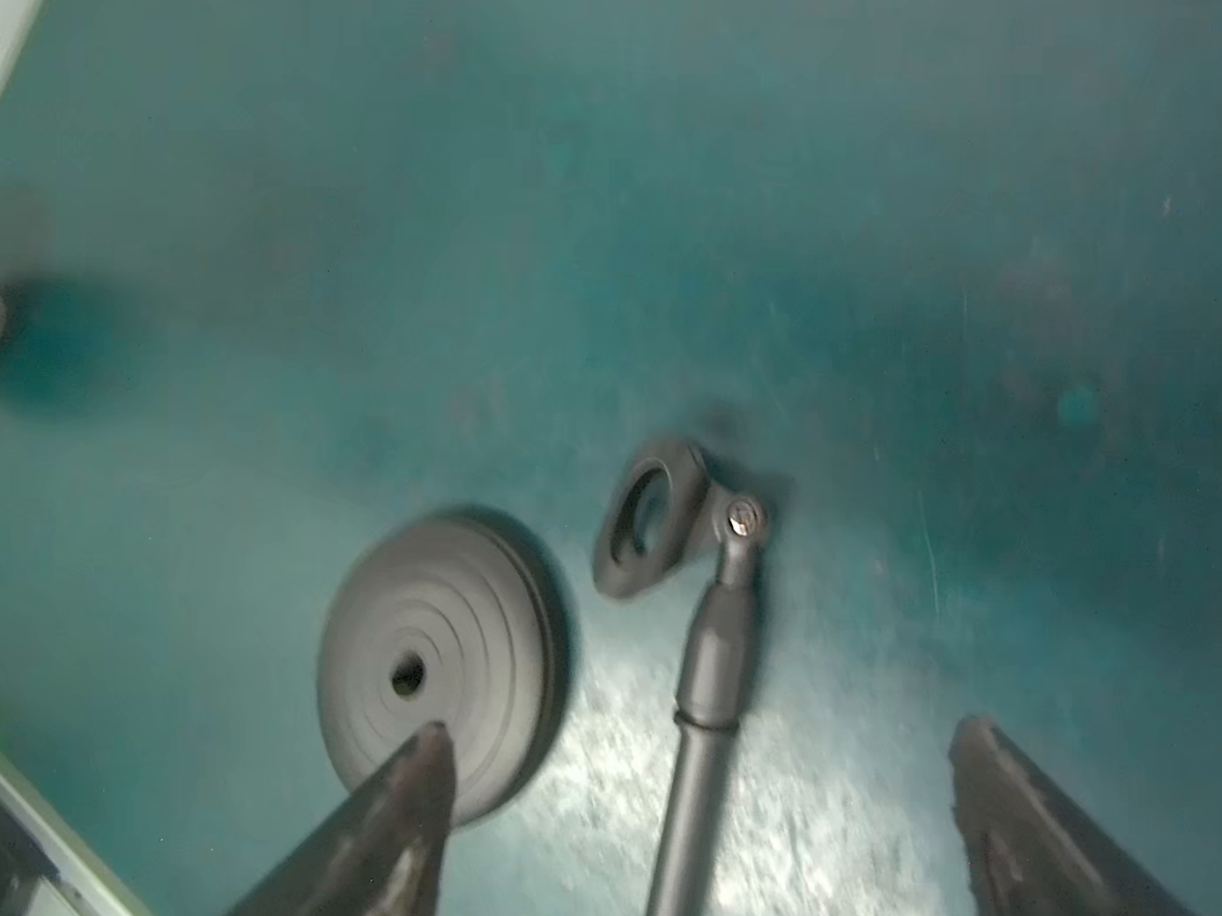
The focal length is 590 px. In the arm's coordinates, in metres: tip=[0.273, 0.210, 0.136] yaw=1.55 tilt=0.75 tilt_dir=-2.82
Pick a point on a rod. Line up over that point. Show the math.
Rod: pixel (714, 665)
Where the gripper would land: (799, 656)
Error right in the picture ≈ -0.028 m
Error up in the picture ≈ -0.003 m
Picture right, in the arm's axes = (cos(yaw), sin(yaw)) = (cos(1.55), sin(1.55)) = (0.021, 1.000)
Picture up, in the arm's axes = (-sin(yaw), cos(yaw)) = (-1.000, 0.021)
Move = error right × picture right + error up × picture up = -0.028 × (0.021, 1.000) + (-0.003) × (-1.000, 0.021) = (0.002, -0.028) m
New position = tip + move = (0.273, 0.210) + (0.002, -0.028) = (0.275, 0.182) m
Length of the move = √(0.002² + (-0.028)²) = 0.028 m
Lined up to begin with (within 0.02 m)? 0.028 ≥ 0.02, so no
